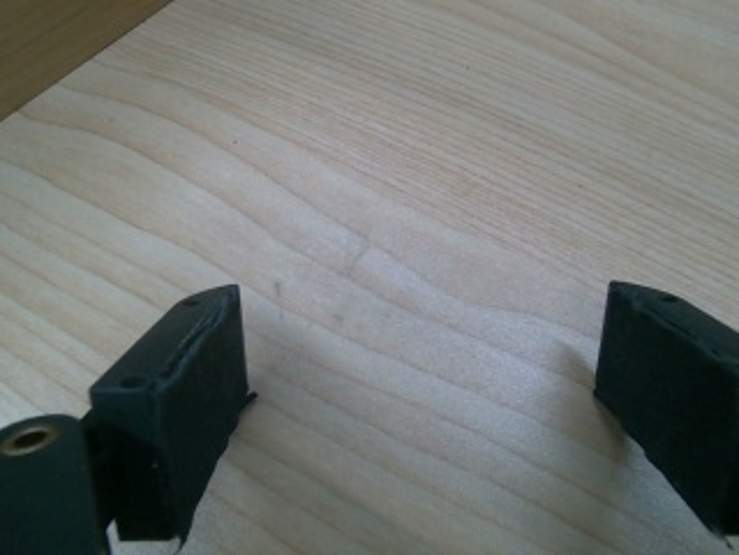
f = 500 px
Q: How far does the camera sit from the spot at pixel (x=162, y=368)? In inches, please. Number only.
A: 2.5
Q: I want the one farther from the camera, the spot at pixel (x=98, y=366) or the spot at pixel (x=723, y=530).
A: spot at pixel (x=98, y=366)
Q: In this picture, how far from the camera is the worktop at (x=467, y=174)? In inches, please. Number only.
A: 5.2
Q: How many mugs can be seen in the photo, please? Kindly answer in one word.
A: Zero
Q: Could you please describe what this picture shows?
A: Two dark gripper fingers are held open over a bare, light-coloured wood-grain surface, with a browner strip in the top left corner.
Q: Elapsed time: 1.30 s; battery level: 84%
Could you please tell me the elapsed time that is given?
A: The elapsed time is 1.30 s.
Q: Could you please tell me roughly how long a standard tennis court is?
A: About 24 metres (78 feet).
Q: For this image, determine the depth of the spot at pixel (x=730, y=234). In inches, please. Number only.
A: 4.7
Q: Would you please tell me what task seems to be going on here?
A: No clear task; the open gripper holds nothing.
